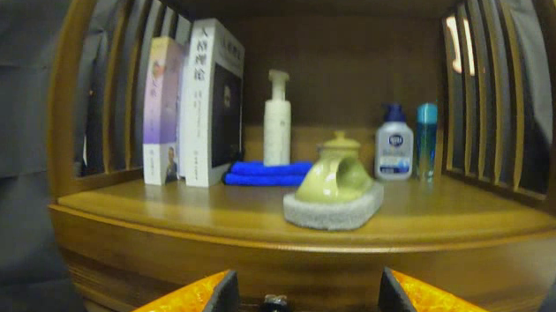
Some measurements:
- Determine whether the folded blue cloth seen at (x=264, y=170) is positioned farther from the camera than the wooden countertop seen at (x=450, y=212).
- Yes
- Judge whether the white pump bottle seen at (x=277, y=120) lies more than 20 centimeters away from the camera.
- Yes
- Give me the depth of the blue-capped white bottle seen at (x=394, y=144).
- I'd estimate 42.8 centimeters.
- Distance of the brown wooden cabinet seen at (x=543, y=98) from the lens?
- About 21.2 centimeters from the camera.
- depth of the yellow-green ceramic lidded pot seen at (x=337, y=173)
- Close to 24.2 centimeters.
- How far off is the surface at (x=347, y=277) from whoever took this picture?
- That's 18.3 centimeters.
